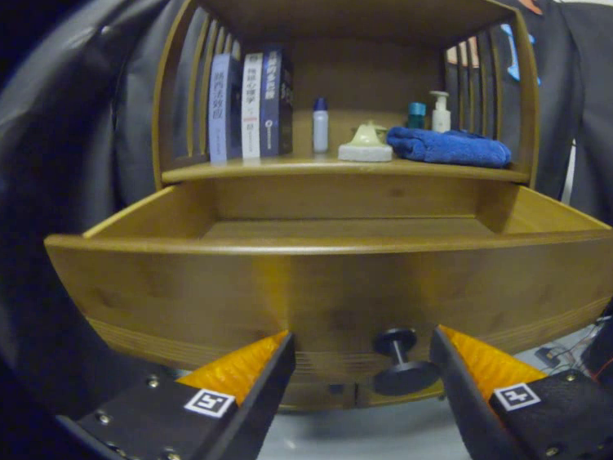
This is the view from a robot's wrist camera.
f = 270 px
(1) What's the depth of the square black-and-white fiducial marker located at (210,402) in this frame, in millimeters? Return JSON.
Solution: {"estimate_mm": 69}
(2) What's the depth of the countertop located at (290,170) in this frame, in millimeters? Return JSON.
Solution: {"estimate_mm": 316}
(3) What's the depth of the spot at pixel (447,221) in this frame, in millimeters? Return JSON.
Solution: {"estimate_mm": 446}
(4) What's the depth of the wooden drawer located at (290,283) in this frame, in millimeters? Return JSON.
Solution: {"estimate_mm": 131}
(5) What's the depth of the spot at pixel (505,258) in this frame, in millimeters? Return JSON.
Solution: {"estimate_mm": 115}
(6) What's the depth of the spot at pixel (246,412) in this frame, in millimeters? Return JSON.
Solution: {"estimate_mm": 71}
